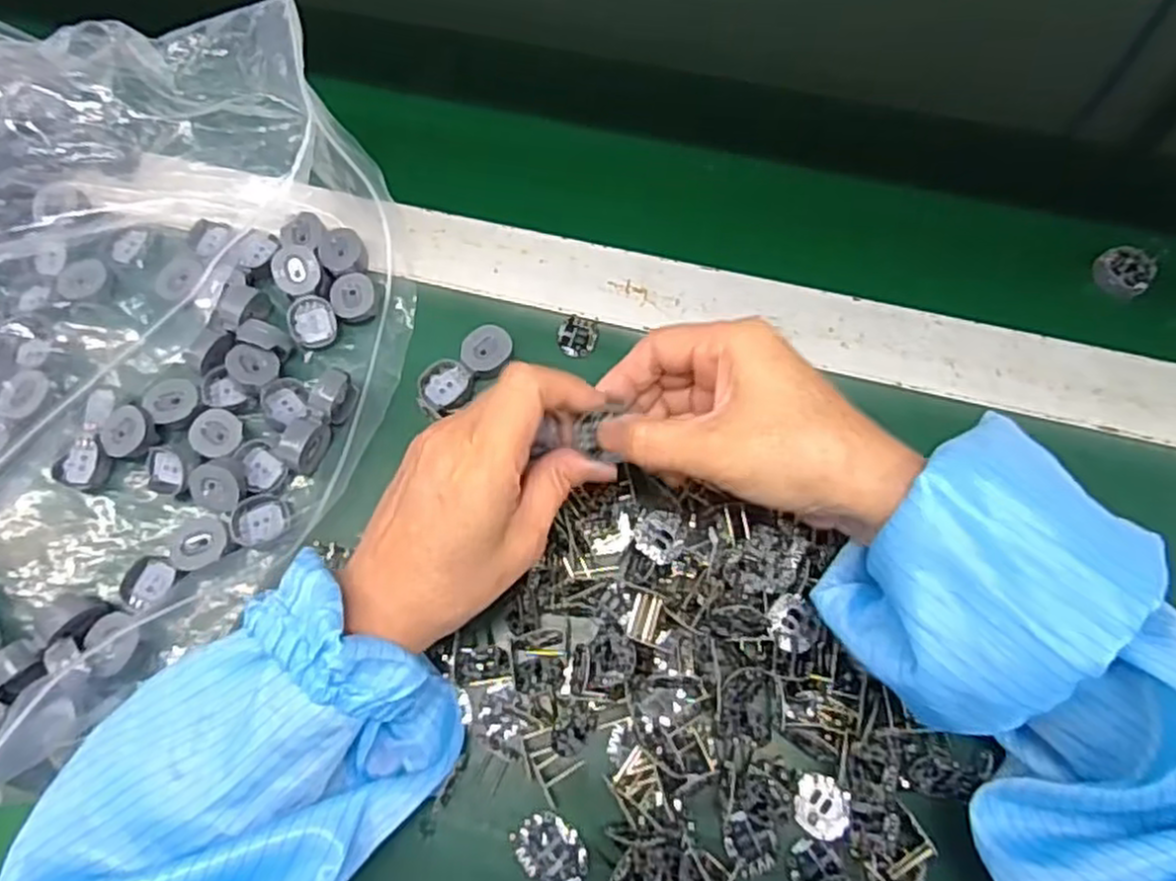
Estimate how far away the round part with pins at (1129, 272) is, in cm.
43.6
